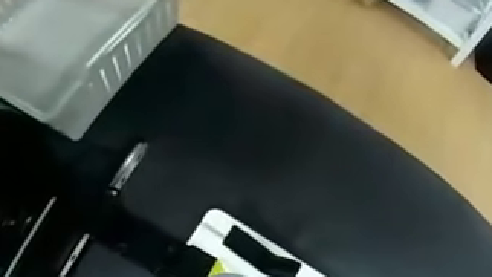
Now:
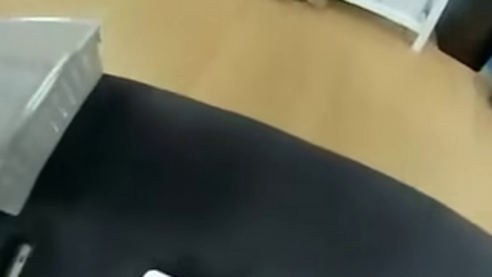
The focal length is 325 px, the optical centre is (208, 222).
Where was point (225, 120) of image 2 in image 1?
[293, 87]
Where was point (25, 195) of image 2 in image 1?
[89, 122]
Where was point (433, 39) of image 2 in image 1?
[471, 58]
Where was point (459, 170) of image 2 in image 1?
[476, 187]
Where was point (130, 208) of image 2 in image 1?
[198, 150]
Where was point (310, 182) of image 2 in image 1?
[363, 157]
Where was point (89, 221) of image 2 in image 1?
[155, 155]
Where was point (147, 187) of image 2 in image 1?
[216, 133]
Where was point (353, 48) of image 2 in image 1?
[394, 50]
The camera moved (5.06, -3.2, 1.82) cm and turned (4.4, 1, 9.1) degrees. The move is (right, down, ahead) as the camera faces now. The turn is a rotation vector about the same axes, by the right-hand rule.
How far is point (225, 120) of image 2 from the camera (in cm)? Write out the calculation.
Same point in image 1: (293, 87)
Lens distortion: too large to triangulate
Depth by eye ~ 34.0 cm
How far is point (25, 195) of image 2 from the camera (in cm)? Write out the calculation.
Same point in image 1: (89, 122)
Lens distortion: too large to triangulate
Depth by eye ~ 31.5 cm
